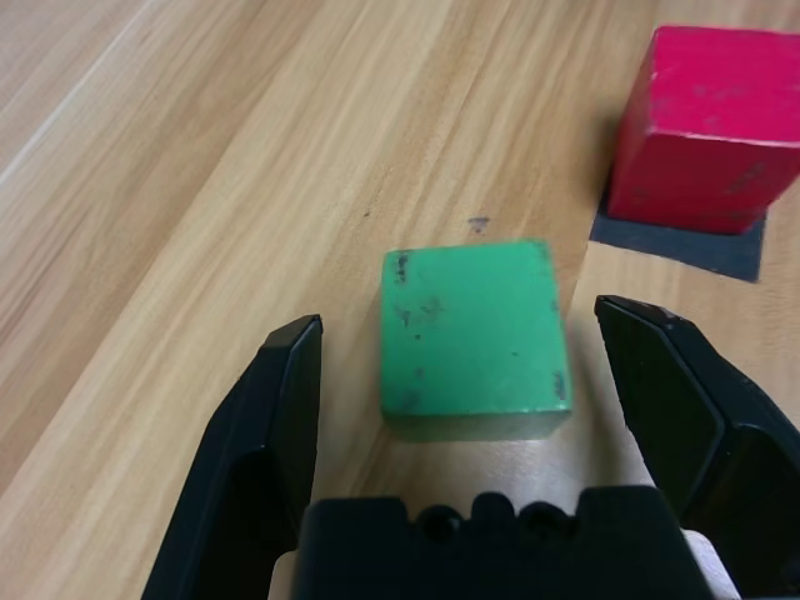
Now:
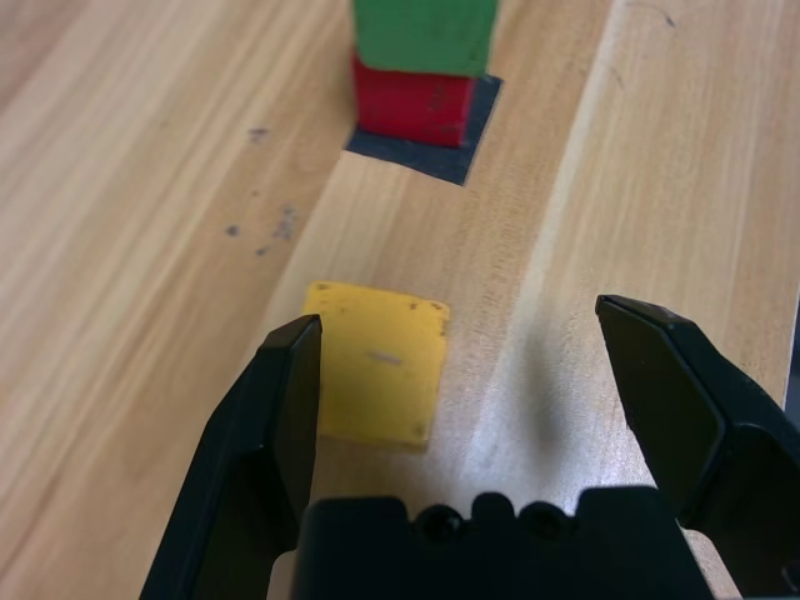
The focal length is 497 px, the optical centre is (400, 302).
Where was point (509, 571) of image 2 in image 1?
on the gripper
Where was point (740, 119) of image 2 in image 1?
out of view
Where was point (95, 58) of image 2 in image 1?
[280, 144]
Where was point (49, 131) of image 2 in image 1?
[235, 228]
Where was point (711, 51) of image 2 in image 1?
out of view
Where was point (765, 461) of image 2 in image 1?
on the gripper
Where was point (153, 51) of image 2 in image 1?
[343, 133]
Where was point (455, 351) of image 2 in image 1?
hidden
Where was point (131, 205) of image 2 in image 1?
[337, 314]
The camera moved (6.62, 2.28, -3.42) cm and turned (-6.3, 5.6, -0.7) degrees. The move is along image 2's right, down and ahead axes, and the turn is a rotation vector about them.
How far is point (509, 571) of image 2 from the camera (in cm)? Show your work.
Match in image 1: it moves with the camera, so can't triangulate
Estimated depth ≈ 5.3 cm
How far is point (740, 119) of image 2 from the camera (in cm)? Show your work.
Match in image 1: out of view, so can't triangulate
Estimated depth ≈ 19.3 cm
